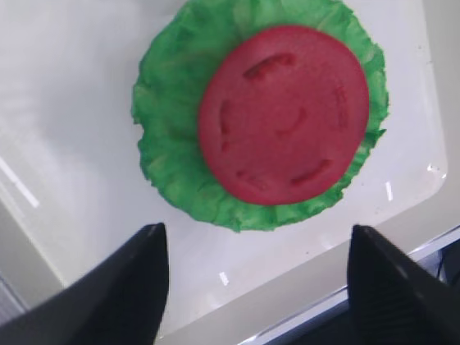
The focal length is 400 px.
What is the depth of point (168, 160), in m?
0.18
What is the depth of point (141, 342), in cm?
9.7
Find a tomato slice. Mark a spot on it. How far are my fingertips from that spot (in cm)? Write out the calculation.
Where the fingertips would meet: pixel (260, 240), depth ≈ 12.1 cm
Tomato slice: pixel (284, 108), depth ≈ 17.7 cm
Ahead = object depth - fingertip depth = 17.7 - 12.1 = 5.6 cm
Right of the fingertips ≈ 1.1 cm
Down from the fingertips ≈ -4.5 cm
Distance = √(ahead² + right² + down²) = √(5.6² + 1.1² + (-4.5)²) = 7.3 cm
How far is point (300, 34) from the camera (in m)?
0.17
